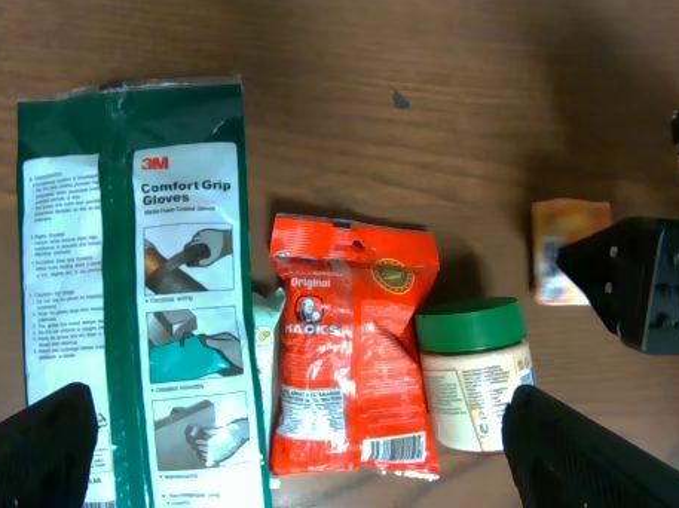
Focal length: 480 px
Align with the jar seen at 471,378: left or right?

Right.

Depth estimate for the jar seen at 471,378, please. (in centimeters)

28 cm.

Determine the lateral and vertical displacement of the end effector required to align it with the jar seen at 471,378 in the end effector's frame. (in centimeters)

Right: 10 cm, down: 12 cm.

